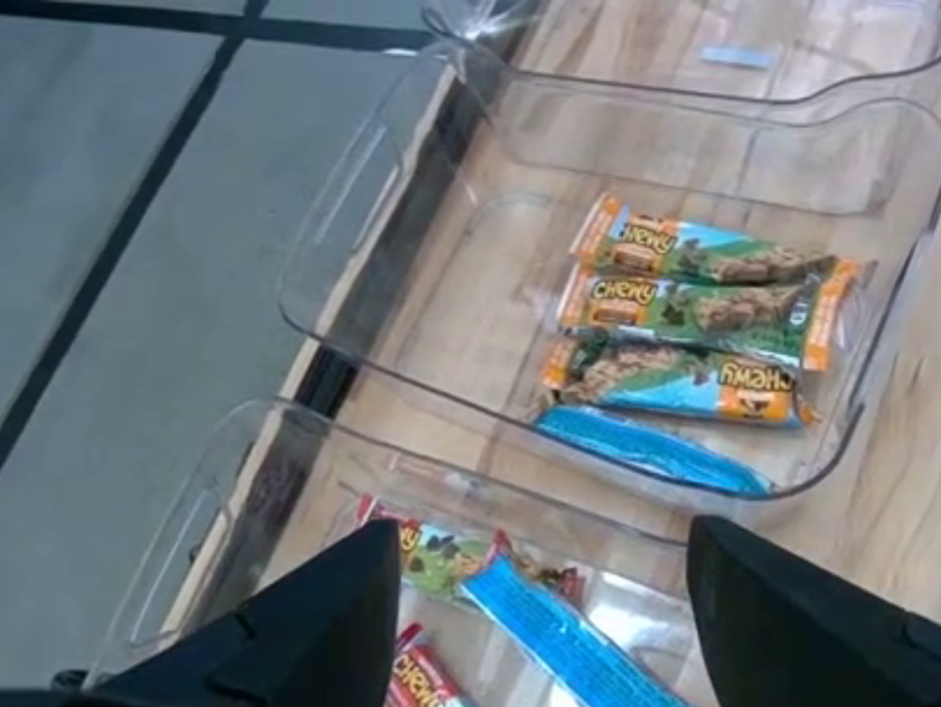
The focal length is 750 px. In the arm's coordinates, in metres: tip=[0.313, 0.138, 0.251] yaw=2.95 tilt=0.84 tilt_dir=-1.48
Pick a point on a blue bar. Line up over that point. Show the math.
Blue bar: pixel (580, 673)
Spot straight below the gripper: (675, 705)
Gap right in the image ≈ -0.037 m
Gap up in the image ≈ 0.013 m
Image right, in the arm's axes = (cos(yaw), sin(yaw)) = (cos(2.95), sin(2.95)) = (-0.982, 0.190)
Image up, in the arm's axes = (-sin(yaw), cos(yaw)) = (-0.190, -0.982)
Move = gap right × image right + gap up × image up = -0.037 × (-0.982, 0.190) + 0.013 × (-0.190, -0.982) = (0.034, -0.020) m
Target = tip + move = (0.313, 0.138) + (0.034, -0.020) = (0.347, 0.118) m
Length of the move = √(0.034² + (-0.020)²) = 0.039 m
Already lined up (within 0.02 m)? 0.039 ≥ 0.02, so no
